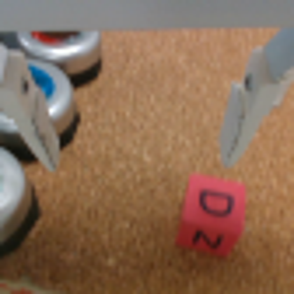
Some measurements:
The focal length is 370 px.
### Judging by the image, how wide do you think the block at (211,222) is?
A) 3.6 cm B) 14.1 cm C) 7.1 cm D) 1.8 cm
A

